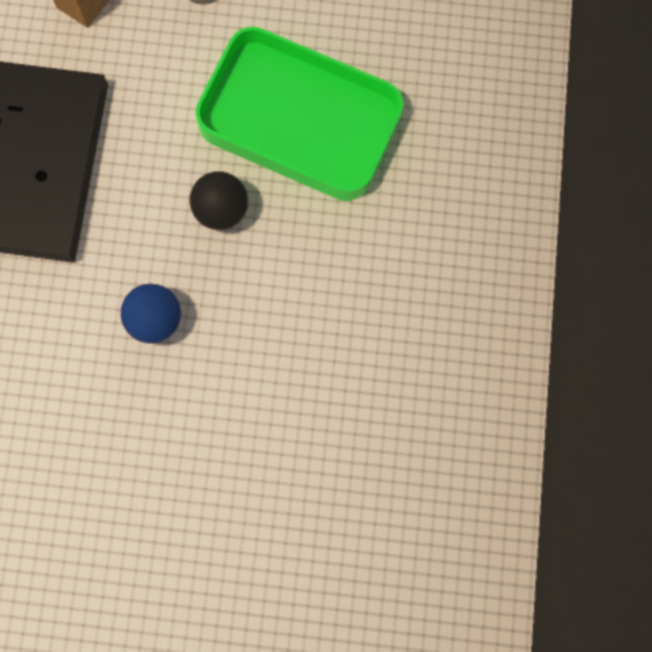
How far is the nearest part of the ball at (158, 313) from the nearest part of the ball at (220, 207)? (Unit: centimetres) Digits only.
7.1
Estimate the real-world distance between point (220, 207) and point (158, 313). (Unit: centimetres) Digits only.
11.6
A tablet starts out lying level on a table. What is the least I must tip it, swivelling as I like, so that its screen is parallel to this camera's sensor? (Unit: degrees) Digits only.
11
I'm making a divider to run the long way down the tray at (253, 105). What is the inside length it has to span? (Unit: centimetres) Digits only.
17.8
